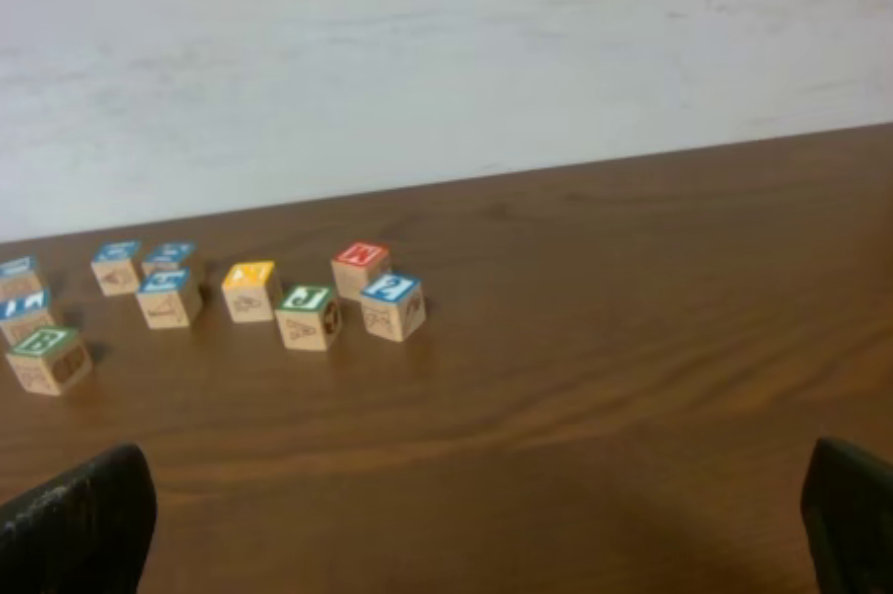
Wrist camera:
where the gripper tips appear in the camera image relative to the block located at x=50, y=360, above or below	below
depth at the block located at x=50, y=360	39 centimetres
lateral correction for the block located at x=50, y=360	left
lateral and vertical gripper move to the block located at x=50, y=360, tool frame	left: 26 centimetres, down: 14 centimetres
